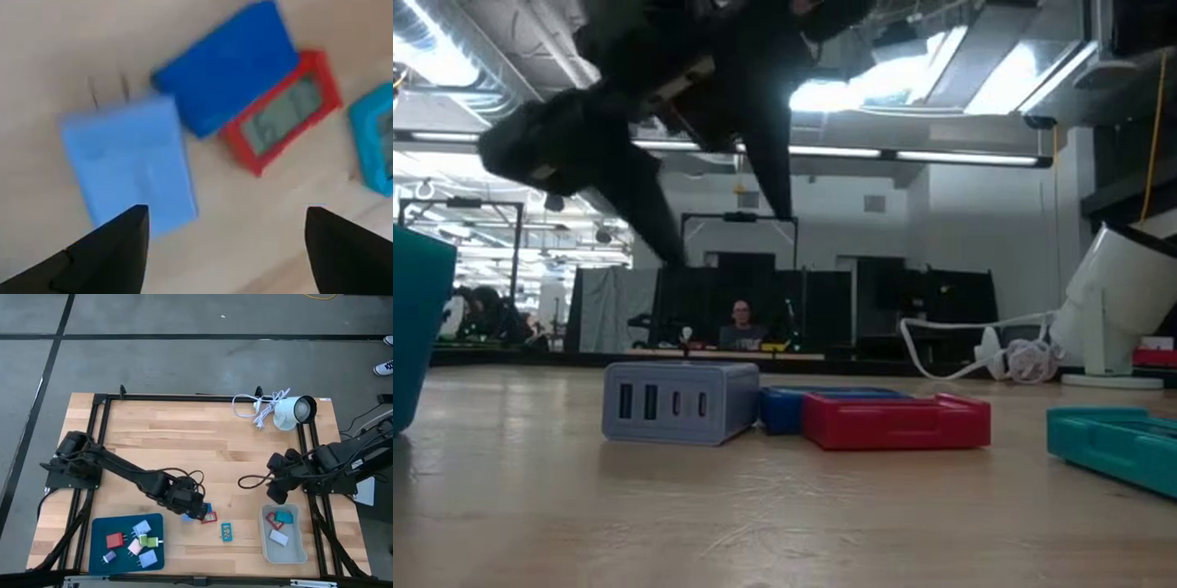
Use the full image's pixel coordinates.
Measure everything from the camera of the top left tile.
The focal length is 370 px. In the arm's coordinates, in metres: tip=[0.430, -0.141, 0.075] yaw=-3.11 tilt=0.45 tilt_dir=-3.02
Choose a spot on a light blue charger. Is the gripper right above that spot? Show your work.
Light blue charger: at (131, 164)
Spot straight below the gripper: (165, 171)
Offset right in the picture ≈ -0.014 m
Offset up in the picture ≈ 0.005 m
Picture right, in the arm's axes = (cos(yaw), sin(yaw)) = (cos(-3.11), sin(-3.11)) = (-1.000, -0.032)
Picture up, in the arm's axes = (-sin(yaw), cos(yaw)) = (0.032, -1.000)
Move = offset right × picture right + offset up × picture up = -0.014 × (-1.000, -0.032) + 0.005 × (0.032, -1.000) = (0.014, -0.005) m
Target = tip + move = (0.430, -0.141) + (0.014, -0.005) = (0.444, -0.146) m
Distance to move = √(0.014² + (-0.005)²) = 0.015 m
Lined up (within 0.02 m)? 0.015 < 0.02, so yes
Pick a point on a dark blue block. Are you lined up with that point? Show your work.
Dark blue block: at (230, 61)
Spot straight below the gripper: (165, 171)
Offset right in the picture ≈ 0.034 m
Offset up in the picture ≈ 0.043 m
Picture right, in the arm's axes = (cos(yaw), sin(yaw)) = (cos(-3.11), sin(-3.11)) = (-1.000, -0.032)
Picture up, in the arm's axes = (-sin(yaw), cos(yaw)) = (0.032, -1.000)
Move = offset right × picture right + offset up × picture up = 0.034 × (-1.000, -0.032) + 0.043 × (0.032, -1.000) = (-0.033, -0.044) m
Target = tip + move = (0.430, -0.141) + (-0.033, -0.044) = (0.397, -0.185) m
Distance to move = √((-0.033)² + (-0.044)²) = 0.055 m
Lined up (within 0.02 m)? 0.055 ≥ 0.02, so no
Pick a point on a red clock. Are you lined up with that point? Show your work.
Red clock: at (280, 113)
Spot straight below the gripper: (165, 171)
Offset right in the picture ≈ 0.068 m
Offset up in the picture ≈ 0.016 m
Picture right, in the arm's axes = (cos(yaw), sin(yaw)) = (cos(-3.11), sin(-3.11)) = (-1.000, -0.032)
Picture up, in the arm's axes = (-sin(yaw), cos(yaw)) = (0.032, -1.000)
Move = offset right × picture right + offset up × picture up = 0.068 × (-1.000, -0.032) + 0.016 × (0.032, -1.000) = (-0.067, -0.018) m
Target = tip + move = (0.430, -0.141) + (-0.067, -0.018) = (0.363, -0.159) m
Distance to move = √((-0.067)² + (-0.018)²) = 0.069 m
Lined up (within 0.02 m)? 0.069 ≥ 0.02, so no
